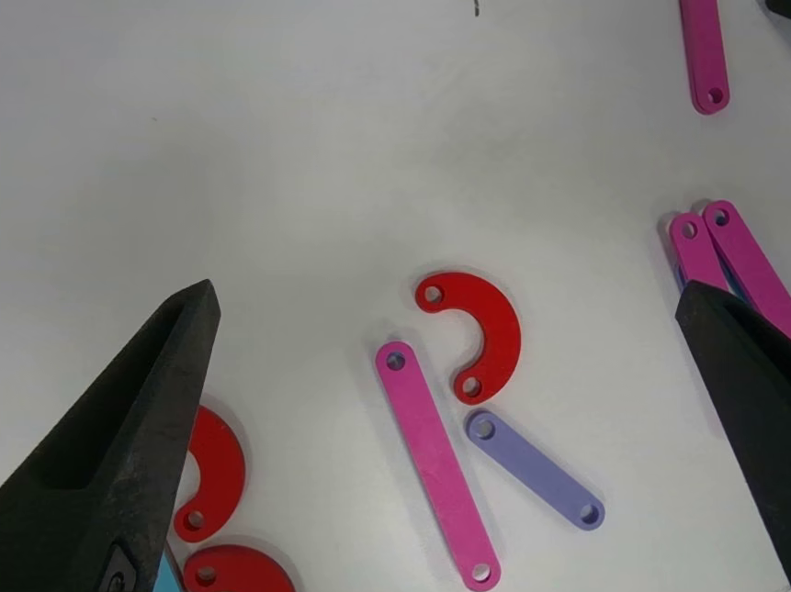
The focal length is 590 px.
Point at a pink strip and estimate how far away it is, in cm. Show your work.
Location: (398, 368)
Endpoints: (388, 343), (487, 589)
Size in pixels = √((487 - 388)² + (589 - 343)²) = 265 px
Physical size ≈ 13.2 cm
Distance = focal length × physical size / size in pixels = 590 × 13.2 / 265 = 29.4 cm
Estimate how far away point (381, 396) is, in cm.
30.1
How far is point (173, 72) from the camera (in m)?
0.30
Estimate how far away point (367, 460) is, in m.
0.30
